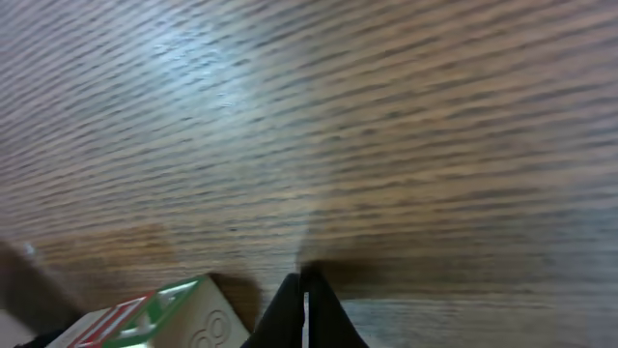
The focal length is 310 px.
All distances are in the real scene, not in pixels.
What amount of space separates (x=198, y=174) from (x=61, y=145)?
5.8 centimetres

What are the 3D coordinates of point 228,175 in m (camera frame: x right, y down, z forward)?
(-0.023, 0.001, 0.093)

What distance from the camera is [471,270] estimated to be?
7.9 centimetres

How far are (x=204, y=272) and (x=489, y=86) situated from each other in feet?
0.338

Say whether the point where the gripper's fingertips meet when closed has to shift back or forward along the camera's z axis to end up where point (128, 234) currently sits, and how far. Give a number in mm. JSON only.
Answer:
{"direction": "forward", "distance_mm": 23}

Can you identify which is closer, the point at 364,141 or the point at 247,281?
the point at 364,141

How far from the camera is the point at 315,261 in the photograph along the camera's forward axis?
0.094 metres

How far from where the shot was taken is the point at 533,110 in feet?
0.204

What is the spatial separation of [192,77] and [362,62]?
0.150 feet

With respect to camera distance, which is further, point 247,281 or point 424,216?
point 247,281

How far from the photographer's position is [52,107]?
106 mm

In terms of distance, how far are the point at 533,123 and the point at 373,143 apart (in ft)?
0.107

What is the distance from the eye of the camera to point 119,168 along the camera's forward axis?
0.107 meters

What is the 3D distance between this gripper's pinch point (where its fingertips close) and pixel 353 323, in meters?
0.020

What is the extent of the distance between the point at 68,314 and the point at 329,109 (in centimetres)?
17.5

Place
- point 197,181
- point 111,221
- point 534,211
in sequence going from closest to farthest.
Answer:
1. point 534,211
2. point 197,181
3. point 111,221

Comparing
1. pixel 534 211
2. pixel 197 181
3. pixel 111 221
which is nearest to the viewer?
pixel 534 211

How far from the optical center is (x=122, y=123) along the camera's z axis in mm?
99

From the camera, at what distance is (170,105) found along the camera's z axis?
90mm

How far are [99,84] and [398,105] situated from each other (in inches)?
3.50

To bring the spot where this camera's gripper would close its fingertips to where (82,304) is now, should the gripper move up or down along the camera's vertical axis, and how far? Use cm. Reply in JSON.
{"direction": "down", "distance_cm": 2.9}

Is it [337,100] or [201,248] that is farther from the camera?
[201,248]

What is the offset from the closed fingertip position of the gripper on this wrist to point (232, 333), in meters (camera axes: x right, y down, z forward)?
(-0.026, 0.022, 0.014)

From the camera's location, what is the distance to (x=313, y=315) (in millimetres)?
72

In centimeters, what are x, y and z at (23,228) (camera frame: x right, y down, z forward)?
(-12.9, 2.5, 14.1)

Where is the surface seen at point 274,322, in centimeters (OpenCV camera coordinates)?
(-0.6, 3.1, 6.4)

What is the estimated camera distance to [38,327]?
17.5 centimetres
